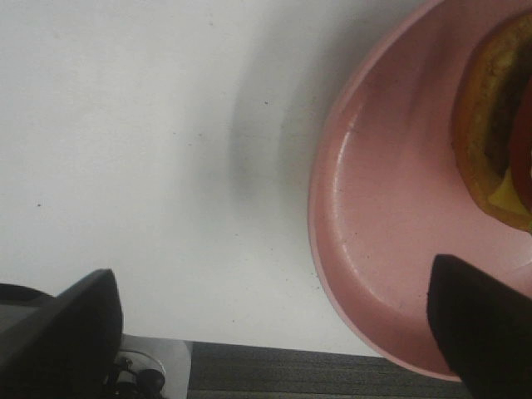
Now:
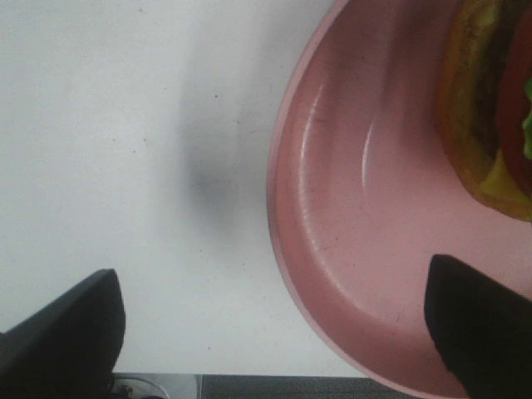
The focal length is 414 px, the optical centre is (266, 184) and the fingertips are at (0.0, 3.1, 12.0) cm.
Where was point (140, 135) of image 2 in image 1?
[197, 130]
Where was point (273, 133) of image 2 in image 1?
[315, 139]
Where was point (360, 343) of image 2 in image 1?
[370, 324]
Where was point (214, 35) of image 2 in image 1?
[271, 50]
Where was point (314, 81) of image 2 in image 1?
[356, 99]
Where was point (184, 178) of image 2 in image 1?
[229, 170]
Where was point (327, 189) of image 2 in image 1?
[354, 190]
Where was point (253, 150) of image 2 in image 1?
[292, 151]
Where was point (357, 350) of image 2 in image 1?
[367, 329]
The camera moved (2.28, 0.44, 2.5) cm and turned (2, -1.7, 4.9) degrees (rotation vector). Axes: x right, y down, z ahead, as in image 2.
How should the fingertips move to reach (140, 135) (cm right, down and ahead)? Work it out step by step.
Same point in image 1: (197, 130)
Lens distortion: small
With the camera's turn undone = (197, 130) rotated by (-2, 1.7, -4.9) degrees = (206, 150)
Shift in x = 206 - 140 = 66 px
Pixels from centre = 206 - 266 = -60 px
Depth = (focal length * move right - pixels from centre * move ahead) / shift = (414 * 2.28 - (-60) * 2.5) / 66 = (943.92 - (-150)) / 66 = 1093.92 / 66 = 16.6 cm
Right of the camera = (x - centre x) * depth / focal length = (140 - 266) * 16.6 / 414 = -5.1 cm
Down from the camera = (y - centre y) * depth / focal length = (135 - 184) * 16.6 / 414 = -2.0 cm
From the fingertips = (right, down, depth) - fingertips = (-5.1, -2.0, 16.6) - (0.0, 3.1, 12.0) = (-5.1, -5.1, 4.6) cm
Between the fingers? no
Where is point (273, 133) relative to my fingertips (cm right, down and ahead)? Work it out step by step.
Same point in image 1: (315, 139)
Lens distortion: small
With the camera's turn undone = (315, 139) rotated by (-2, 1.7, -4.9) degrees = (324, 149)
Shift in x = 324 - 273 = 51 px
Pixels from centre = 324 - 266 = 58 px
Depth = (focal length * move right - pixels from centre * move ahead) / shift = (414 * 2.28 - 58 * 2.5) / 51 = (943.92 - 145) / 51 = 798.92 / 51 = 15.7 cm
Right of the camera = (x - centre x) * depth / focal length = (273 - 266) * 15.7 / 414 = 0.3 cm
Down from the camera = (y - centre y) * depth / focal length = (133 - 184) * 15.7 / 414 = -1.9 cm
From the fingertips = (right, down, depth) - fingertips = (0.3, -1.9, 15.7) - (0.0, 3.1, 12.0) = (0.3, -5.0, 3.7) cm
Between the fingers? no
